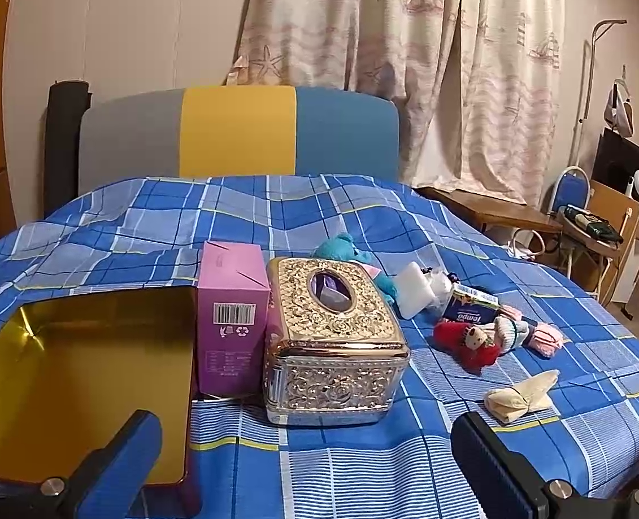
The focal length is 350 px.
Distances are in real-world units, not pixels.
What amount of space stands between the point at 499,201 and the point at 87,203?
1546mm

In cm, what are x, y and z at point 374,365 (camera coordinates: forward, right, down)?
(27.2, 4.5, 8.5)

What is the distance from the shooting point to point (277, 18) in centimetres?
107.1

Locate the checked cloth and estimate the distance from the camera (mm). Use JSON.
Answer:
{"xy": [337, 480], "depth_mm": 244}

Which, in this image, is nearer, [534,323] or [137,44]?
[534,323]

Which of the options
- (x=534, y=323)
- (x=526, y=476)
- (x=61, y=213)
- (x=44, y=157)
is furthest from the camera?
(x=44, y=157)

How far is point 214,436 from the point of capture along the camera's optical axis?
0.875 ft

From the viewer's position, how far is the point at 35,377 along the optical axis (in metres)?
0.293

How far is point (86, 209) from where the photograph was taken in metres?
0.799

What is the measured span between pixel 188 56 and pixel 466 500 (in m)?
1.490

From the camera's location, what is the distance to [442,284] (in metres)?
0.514

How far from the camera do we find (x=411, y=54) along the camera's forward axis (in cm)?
115.6

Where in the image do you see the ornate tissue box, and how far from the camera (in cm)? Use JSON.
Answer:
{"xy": [337, 345], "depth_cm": 26.6}

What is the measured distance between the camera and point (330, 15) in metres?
1.093

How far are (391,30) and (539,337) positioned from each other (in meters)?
1.180

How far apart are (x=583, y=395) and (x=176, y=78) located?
151.1cm

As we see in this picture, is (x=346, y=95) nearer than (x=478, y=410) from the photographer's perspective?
No

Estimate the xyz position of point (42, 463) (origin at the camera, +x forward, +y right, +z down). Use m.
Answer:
(0.199, -0.257, 0.176)

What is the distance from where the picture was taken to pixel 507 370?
408mm
